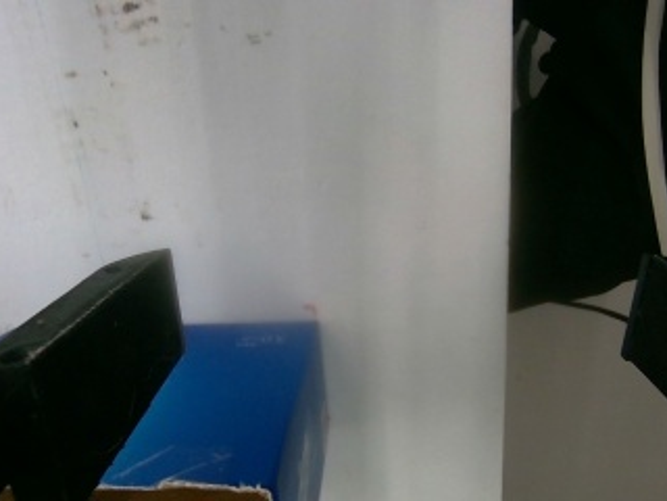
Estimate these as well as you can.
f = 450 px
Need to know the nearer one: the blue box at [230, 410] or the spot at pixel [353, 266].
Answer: blue box at [230, 410]
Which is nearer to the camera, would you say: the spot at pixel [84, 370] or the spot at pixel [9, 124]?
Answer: spot at pixel [84, 370]
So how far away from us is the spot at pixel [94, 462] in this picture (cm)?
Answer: 7.0
